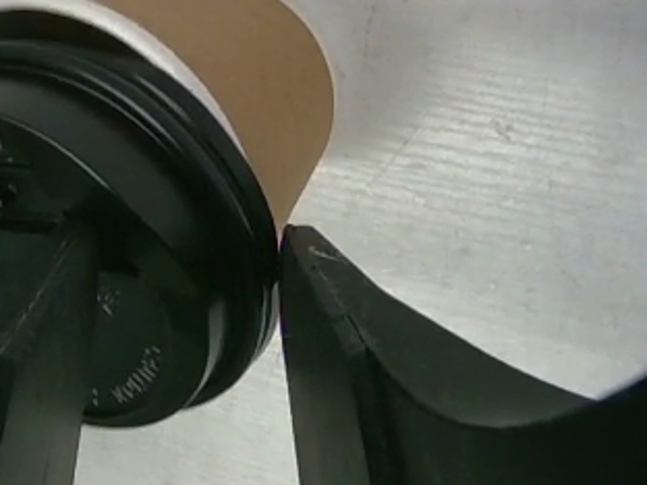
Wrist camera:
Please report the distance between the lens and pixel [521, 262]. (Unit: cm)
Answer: 23.0 centimeters
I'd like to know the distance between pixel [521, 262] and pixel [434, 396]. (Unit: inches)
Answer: 6.3 inches
